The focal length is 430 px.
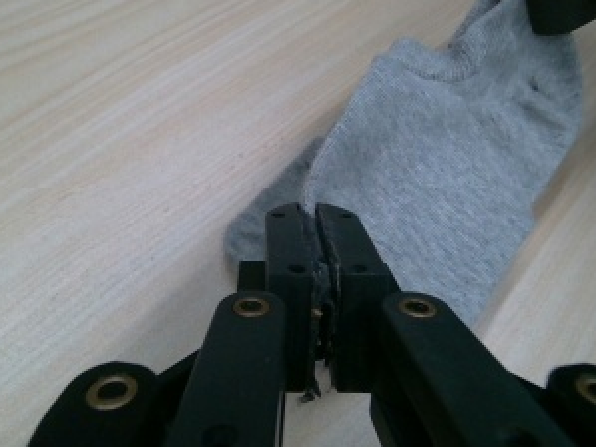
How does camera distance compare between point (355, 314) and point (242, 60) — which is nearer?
point (355, 314)

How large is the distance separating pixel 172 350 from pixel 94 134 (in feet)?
0.30

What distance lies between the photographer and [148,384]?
0.194 ft

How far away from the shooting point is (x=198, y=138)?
17.2cm

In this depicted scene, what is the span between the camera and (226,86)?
0.19m

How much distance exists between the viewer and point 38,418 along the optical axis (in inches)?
4.54

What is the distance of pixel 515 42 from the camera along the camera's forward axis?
17.5cm

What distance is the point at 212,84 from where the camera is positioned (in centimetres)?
18.7

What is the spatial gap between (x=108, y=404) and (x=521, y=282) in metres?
0.15

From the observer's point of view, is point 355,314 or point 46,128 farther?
point 46,128

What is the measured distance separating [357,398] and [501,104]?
0.426 ft

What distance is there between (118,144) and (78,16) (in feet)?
0.26

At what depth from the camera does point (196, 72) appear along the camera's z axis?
18.9cm

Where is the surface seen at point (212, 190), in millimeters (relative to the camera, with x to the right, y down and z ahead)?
(-32, -12, 161)

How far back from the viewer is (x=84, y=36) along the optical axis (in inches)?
7.39

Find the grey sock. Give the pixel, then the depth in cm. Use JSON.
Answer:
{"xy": [447, 160], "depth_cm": 17.3}

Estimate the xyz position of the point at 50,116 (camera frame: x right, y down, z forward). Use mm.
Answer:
(-98, -42, 164)
